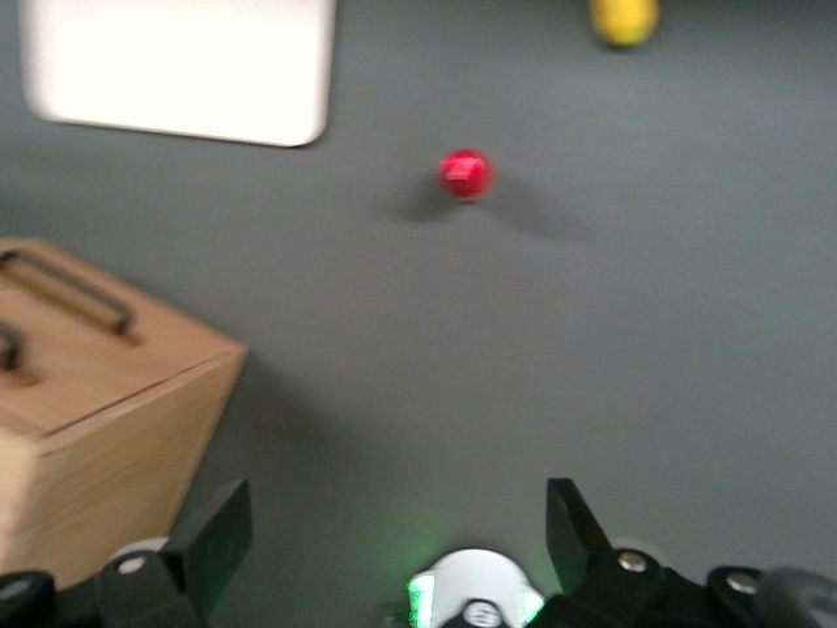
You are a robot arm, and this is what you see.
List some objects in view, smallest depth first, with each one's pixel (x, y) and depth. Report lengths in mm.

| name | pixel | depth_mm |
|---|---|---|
| wooden box | [113, 398] | 465 |
| red ball | [468, 174] | 571 |
| white tray | [253, 71] | 624 |

